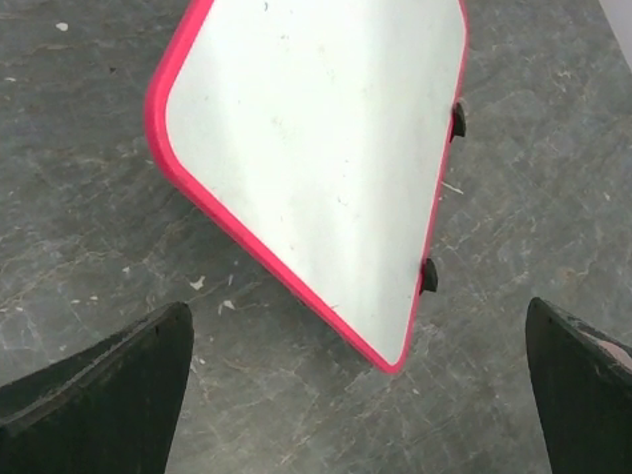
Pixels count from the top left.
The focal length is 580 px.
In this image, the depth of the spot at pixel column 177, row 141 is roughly 21.2cm.
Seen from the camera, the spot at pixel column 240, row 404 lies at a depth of 38.3cm.
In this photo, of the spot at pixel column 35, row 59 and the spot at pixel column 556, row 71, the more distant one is the spot at pixel column 556, row 71.
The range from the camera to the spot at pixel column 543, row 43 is 63.4cm.
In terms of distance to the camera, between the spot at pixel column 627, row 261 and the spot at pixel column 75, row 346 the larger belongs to the spot at pixel column 627, row 261.
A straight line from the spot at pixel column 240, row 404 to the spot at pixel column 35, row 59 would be 26.7cm long.
